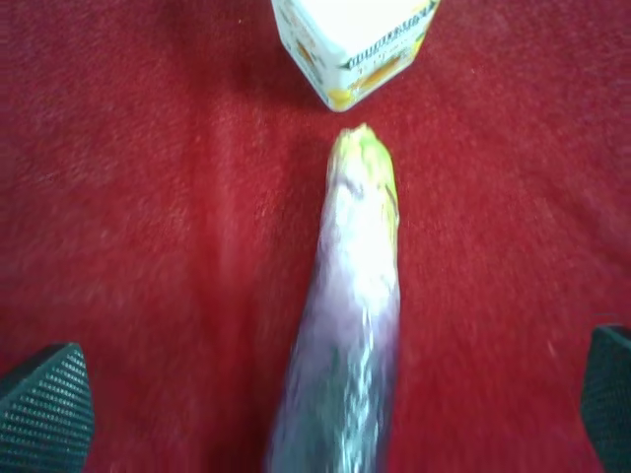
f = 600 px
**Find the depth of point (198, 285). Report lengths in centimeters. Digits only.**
24.1

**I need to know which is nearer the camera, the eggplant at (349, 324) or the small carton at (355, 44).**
small carton

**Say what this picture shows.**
The picture shows a purple eggplant and part of a small white carton on a red cloth, with dark ridged gripper fingers at either side.

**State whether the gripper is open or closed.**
It is open.

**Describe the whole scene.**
A purple eggplant with a pale, greenish-yellow end lies on a red cloth surface. Beyond it, at the top of the image, is part of a small white carton with yellow and orange markings. Two dark, ridged gripper fingers are visible at the lower left and right edges.

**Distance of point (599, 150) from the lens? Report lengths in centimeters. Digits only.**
24.1

